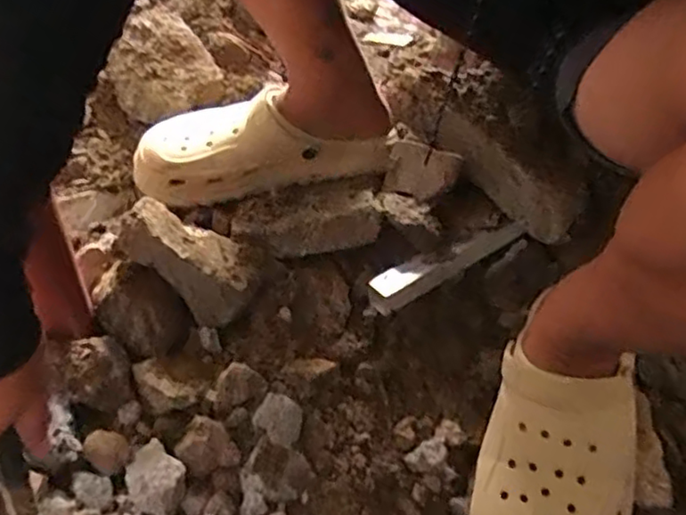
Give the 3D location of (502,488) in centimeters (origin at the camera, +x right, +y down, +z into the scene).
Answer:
(12.4, 17.9, 48.7)

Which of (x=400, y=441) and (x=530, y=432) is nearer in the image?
(x=530, y=432)

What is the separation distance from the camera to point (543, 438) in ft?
1.631

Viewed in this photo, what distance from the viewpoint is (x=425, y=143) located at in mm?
655

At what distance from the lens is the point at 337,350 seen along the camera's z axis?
590 millimetres

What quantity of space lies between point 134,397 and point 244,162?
0.249 m

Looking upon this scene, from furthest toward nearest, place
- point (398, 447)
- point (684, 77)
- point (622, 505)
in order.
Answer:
point (398, 447) → point (622, 505) → point (684, 77)

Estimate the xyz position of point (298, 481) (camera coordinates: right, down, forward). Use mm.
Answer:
(-36, 181, 507)

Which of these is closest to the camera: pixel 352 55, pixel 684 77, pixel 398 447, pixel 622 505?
pixel 684 77

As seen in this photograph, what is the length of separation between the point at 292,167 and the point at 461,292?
0.753 ft

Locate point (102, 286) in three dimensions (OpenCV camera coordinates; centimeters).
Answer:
(-22.4, 2.7, 58.5)

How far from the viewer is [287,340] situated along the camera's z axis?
58.1cm

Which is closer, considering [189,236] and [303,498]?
[303,498]

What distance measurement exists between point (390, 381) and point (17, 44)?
418 millimetres

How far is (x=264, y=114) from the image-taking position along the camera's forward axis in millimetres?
616

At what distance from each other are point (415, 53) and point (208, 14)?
0.265 metres

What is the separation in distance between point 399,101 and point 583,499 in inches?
17.10

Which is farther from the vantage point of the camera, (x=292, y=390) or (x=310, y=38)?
(x=310, y=38)

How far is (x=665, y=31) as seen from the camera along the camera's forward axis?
11.73 inches

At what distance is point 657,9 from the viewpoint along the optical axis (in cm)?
32.2

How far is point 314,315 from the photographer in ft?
1.983

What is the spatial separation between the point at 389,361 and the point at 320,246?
0.430ft

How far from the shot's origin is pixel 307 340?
0.586m
